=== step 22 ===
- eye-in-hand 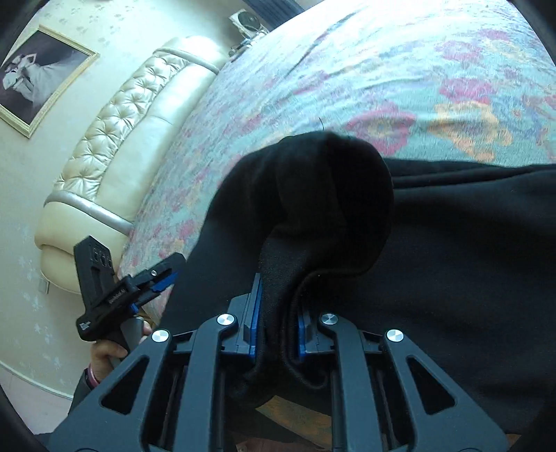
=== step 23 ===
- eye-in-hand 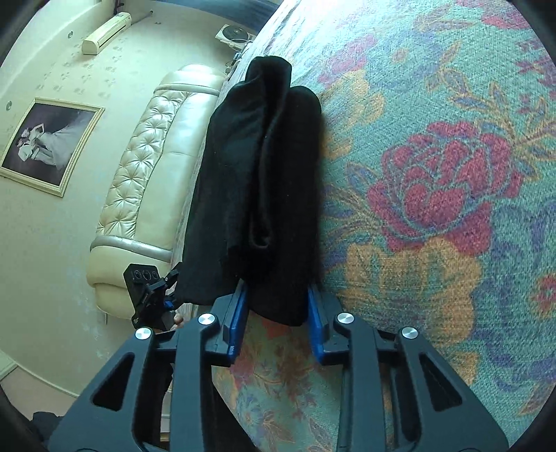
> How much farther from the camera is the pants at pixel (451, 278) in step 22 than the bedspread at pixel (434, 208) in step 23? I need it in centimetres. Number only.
2.5
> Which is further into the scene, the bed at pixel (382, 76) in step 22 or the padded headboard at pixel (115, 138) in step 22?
padded headboard
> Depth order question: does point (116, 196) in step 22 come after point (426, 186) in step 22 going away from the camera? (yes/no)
Yes.
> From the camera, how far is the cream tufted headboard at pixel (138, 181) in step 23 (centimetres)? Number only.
120.3
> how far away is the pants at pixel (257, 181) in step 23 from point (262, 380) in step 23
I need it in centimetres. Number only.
14.4
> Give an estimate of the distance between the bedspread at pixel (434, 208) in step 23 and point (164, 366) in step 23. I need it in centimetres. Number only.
11.8
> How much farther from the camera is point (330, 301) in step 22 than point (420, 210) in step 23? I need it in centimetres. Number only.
6.3
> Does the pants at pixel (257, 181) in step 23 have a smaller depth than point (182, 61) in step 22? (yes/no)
Yes.
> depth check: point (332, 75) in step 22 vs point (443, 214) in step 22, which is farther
point (332, 75) in step 22
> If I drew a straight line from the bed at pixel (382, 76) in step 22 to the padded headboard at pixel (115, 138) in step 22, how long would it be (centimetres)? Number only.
136.6
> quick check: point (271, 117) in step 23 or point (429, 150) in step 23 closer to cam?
point (429, 150) in step 23
